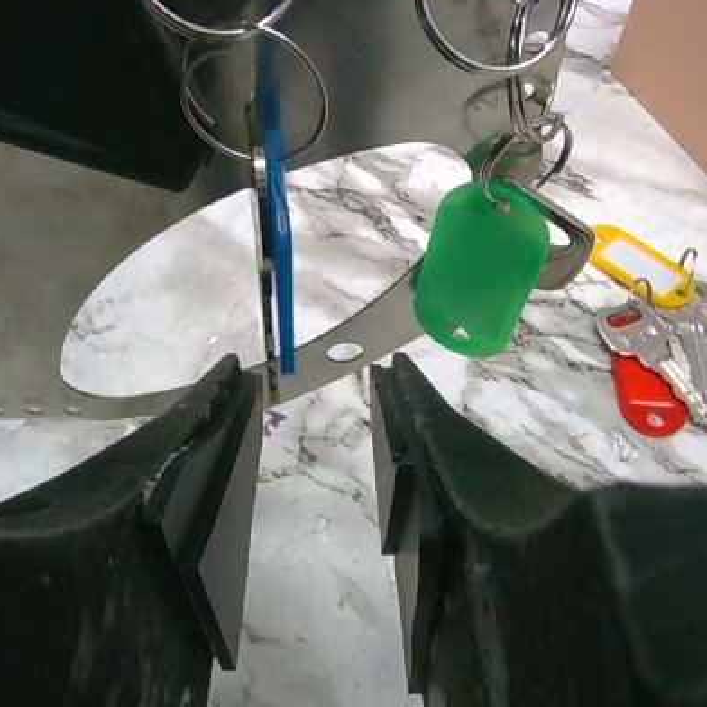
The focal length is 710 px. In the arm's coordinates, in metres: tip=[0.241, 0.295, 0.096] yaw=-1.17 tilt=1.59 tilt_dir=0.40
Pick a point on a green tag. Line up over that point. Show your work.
Green tag: pixel (487, 251)
Going straight down, the gripper lands at: (315, 371)
Offset right in the image ≈ 0.031 m
Offset up in the image ≈ 0.001 m
Image right, in the arm's axes = (cos(yaw), sin(yaw)) = (cos(-1.17), sin(-1.17)) = (0.390, -0.921)
Image up, in the arm's axes = (-sin(yaw), cos(yaw)) = (0.921, 0.390)
Move = offset right * image right + offset up * image up = 0.031 * (0.390, -0.921) + 0.001 * (0.921, 0.390) = (0.013, -0.028) m
New position = tip + move = (0.241, 0.295) + (0.013, -0.028) = (0.254, 0.267) m
Distance to move = sqrt(0.013^2 + (-0.028)^2) = 0.031 m
Lined up already (within 0.02 m)? 0.031 >= 0.02, so no
